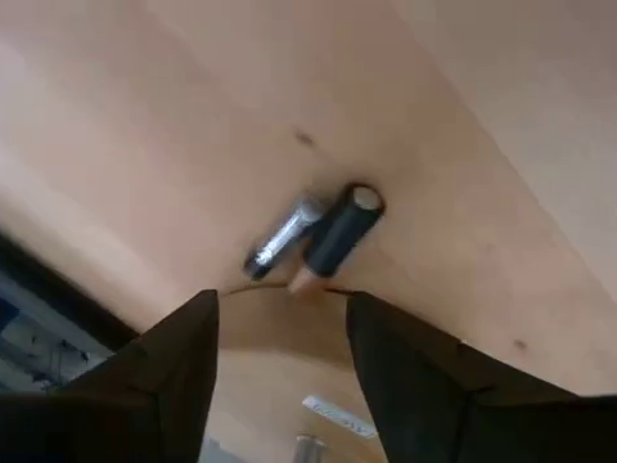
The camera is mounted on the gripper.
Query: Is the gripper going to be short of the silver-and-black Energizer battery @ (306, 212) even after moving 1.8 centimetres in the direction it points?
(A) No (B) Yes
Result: (B) Yes
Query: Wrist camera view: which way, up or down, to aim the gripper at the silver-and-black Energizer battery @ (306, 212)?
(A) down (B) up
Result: (B) up
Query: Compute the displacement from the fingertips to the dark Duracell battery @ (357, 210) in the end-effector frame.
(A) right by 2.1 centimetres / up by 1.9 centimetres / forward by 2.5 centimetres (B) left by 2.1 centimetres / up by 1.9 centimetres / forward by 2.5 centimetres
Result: (A) right by 2.1 centimetres / up by 1.9 centimetres / forward by 2.5 centimetres
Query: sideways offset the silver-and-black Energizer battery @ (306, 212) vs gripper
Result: Right by 0.7 centimetres
